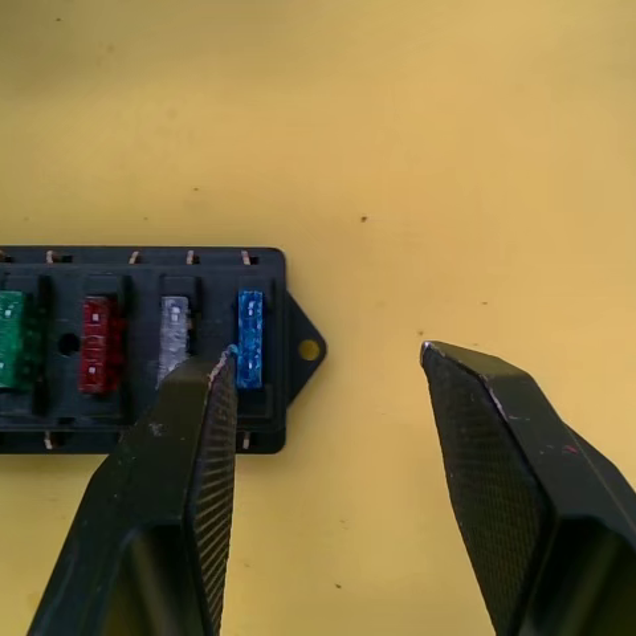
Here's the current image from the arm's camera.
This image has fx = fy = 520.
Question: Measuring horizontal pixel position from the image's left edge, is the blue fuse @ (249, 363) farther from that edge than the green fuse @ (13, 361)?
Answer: yes

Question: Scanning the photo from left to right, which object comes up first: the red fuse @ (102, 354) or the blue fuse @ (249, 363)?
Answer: the red fuse

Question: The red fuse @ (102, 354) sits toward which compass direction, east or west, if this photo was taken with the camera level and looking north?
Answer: west

